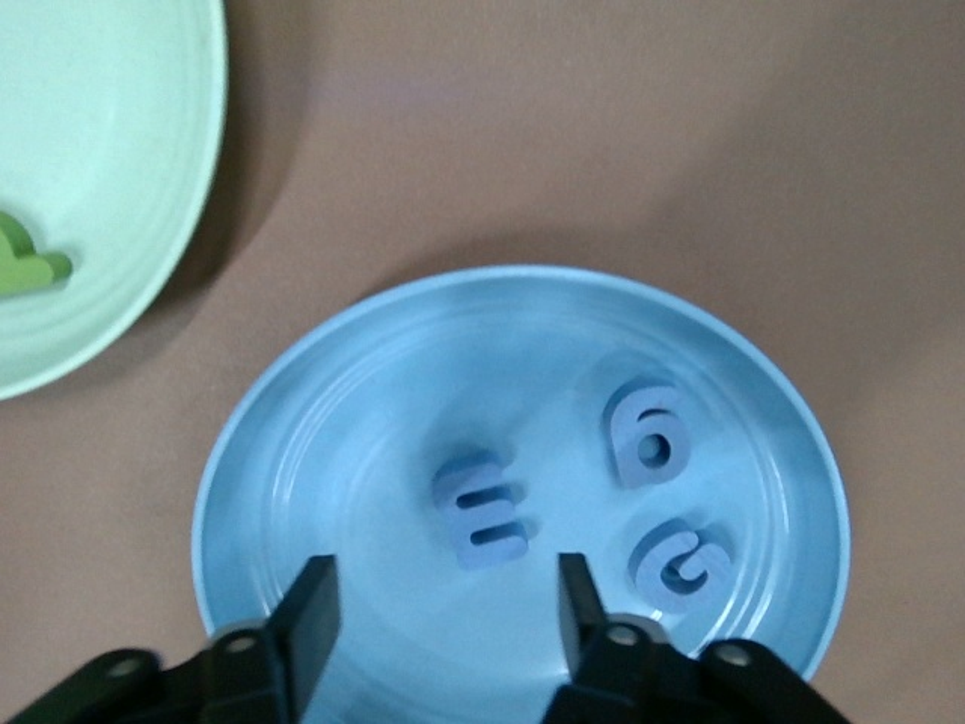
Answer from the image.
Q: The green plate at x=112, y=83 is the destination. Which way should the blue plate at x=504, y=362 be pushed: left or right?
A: Left.
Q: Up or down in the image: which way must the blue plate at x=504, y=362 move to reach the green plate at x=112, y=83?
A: Up.
